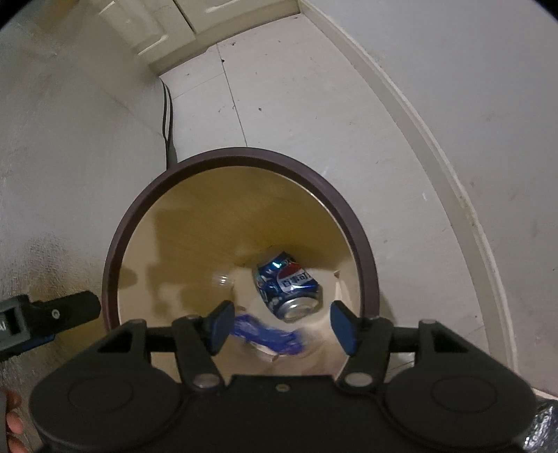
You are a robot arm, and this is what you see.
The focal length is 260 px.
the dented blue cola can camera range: 0.38 meters
